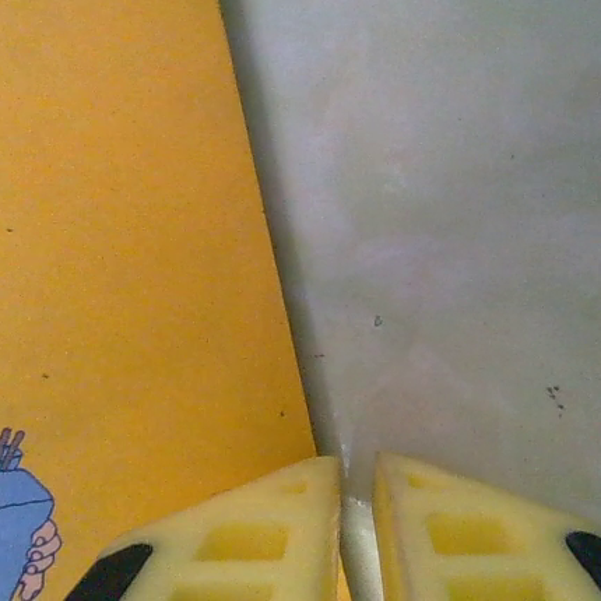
Distance from the claw tips to the yellow book at [97, 371] is estimated at 4.6cm.
